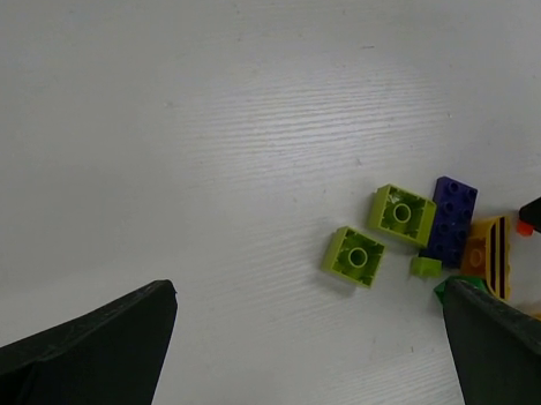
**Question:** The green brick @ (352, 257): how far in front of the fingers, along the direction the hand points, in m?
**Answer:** About 0.102 metres

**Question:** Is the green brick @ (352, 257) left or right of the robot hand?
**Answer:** Right

